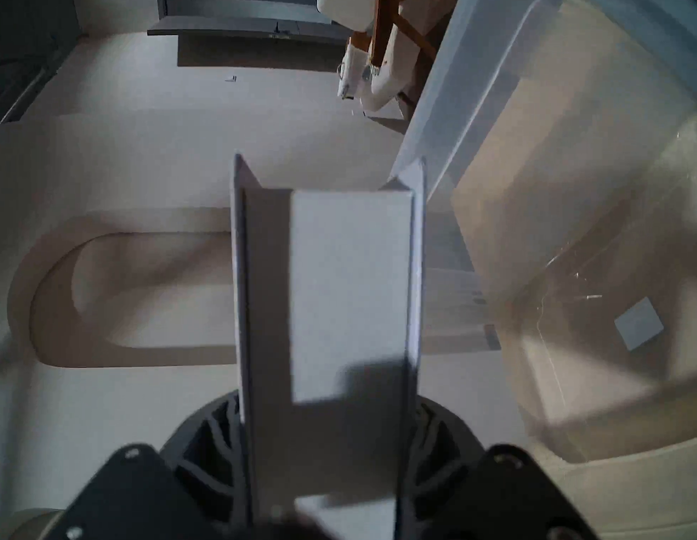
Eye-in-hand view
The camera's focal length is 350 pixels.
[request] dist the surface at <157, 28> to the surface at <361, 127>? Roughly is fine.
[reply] around 2.0 m
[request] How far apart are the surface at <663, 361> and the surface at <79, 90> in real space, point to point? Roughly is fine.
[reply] around 3.6 m
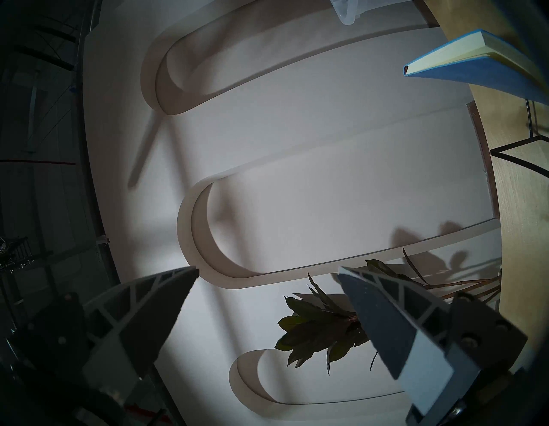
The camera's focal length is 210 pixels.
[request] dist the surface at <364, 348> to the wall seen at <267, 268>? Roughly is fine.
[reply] around 0.9 m
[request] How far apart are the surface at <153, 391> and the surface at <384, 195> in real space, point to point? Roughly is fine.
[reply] around 2.8 m
